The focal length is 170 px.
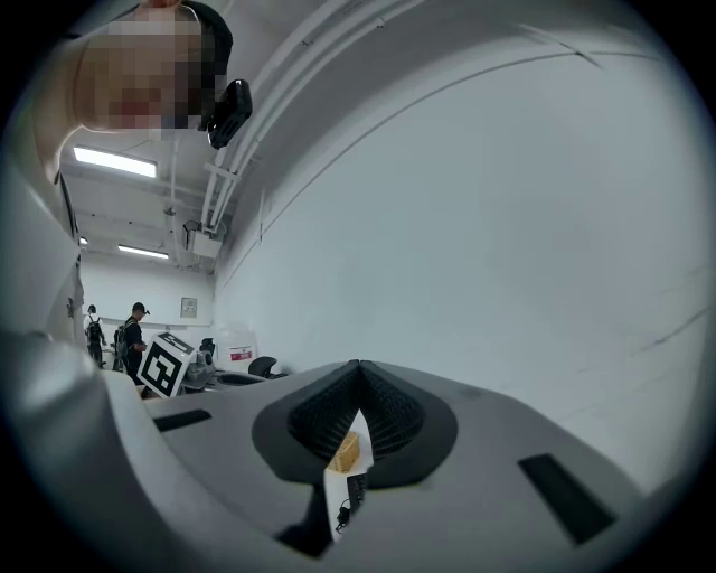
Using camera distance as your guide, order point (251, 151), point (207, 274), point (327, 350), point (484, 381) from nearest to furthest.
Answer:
point (484, 381) < point (327, 350) < point (251, 151) < point (207, 274)

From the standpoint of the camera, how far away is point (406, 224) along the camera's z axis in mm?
488

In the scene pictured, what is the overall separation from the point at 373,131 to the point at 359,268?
0.638 meters

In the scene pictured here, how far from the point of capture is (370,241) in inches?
22.36

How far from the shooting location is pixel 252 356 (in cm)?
111.3

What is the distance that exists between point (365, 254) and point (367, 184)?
0.290 m

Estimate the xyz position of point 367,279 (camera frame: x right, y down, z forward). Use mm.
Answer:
(28, -15, 562)

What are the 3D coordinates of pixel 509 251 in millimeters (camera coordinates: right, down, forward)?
(348, -75, 311)

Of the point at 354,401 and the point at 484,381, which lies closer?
the point at 354,401

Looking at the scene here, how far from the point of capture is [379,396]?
8.4cm

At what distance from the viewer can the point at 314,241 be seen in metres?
0.776

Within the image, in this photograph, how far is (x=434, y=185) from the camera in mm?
435

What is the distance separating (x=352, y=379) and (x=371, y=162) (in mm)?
746

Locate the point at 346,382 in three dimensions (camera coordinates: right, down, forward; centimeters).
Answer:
(-0.7, 5.7, 9.0)

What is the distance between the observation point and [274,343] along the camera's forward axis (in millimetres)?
958

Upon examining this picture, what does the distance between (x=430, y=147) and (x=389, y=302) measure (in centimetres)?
52.8

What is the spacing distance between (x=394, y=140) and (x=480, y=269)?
1.883ft

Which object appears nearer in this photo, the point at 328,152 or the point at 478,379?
the point at 478,379

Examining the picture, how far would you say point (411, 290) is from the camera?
46.2 centimetres

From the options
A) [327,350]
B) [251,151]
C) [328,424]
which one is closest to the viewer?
[328,424]

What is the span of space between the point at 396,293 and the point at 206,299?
504.9 centimetres

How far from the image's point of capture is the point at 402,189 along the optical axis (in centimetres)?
50.5

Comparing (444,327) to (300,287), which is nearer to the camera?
(444,327)
